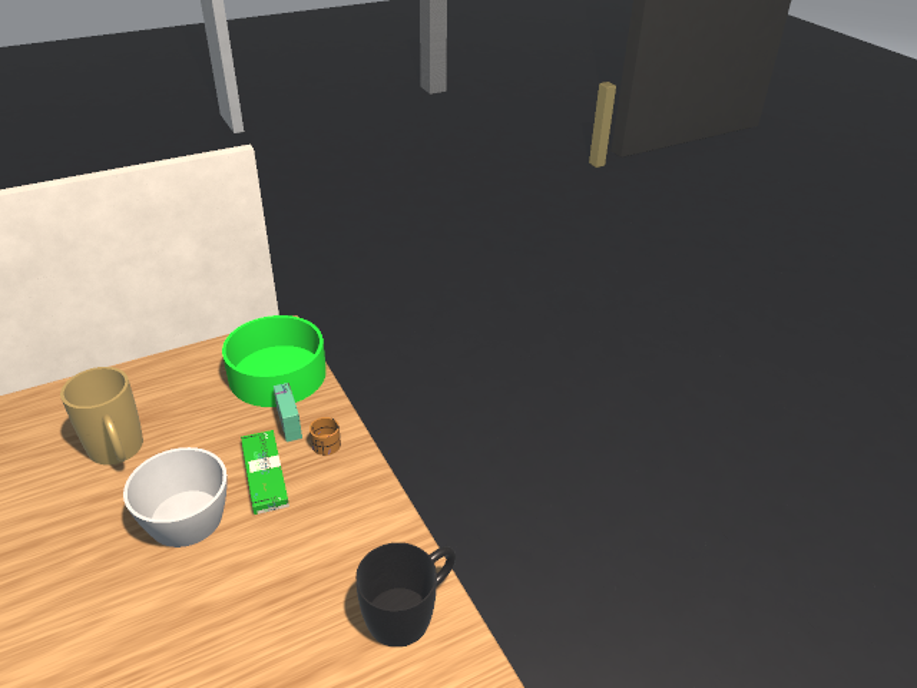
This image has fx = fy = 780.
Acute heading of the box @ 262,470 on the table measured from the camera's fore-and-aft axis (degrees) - 19°
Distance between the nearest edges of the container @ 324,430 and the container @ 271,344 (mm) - 77 mm
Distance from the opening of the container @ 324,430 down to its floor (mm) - 29 mm
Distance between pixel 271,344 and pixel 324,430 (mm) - 213 mm
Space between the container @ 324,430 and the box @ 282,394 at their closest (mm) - 15 mm
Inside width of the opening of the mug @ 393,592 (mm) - 78 mm
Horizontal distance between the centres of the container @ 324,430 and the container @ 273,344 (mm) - 166 mm
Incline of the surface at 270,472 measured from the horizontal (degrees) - 0°
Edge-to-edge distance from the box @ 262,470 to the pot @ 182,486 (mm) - 30 mm
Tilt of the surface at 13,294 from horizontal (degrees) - 90°
